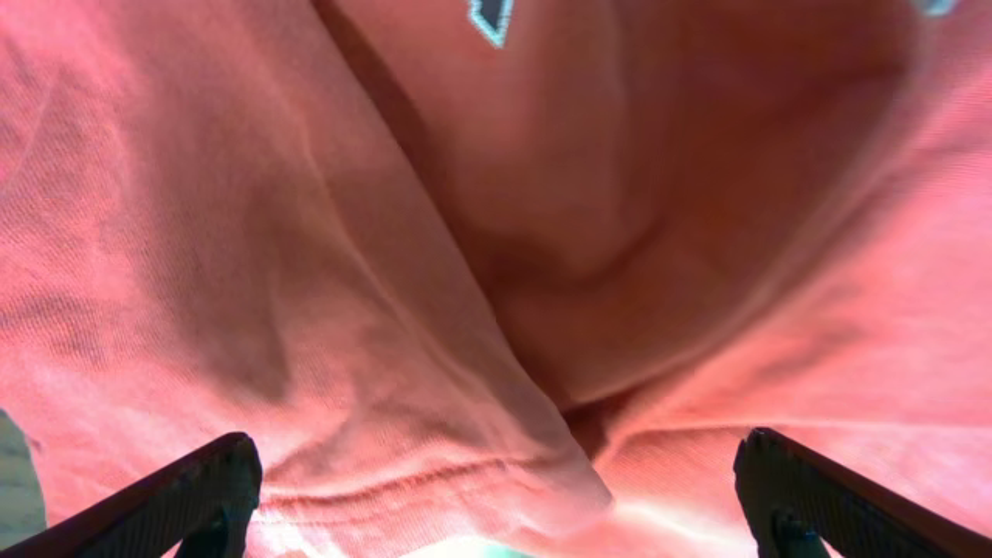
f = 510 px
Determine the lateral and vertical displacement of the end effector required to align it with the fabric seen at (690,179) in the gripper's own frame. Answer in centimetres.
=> right: 4.7 cm, then up: 4.0 cm
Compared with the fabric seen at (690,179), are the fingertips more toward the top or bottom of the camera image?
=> bottom
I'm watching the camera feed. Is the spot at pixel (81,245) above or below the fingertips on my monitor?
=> above
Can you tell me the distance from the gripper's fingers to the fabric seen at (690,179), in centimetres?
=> 8.0 cm
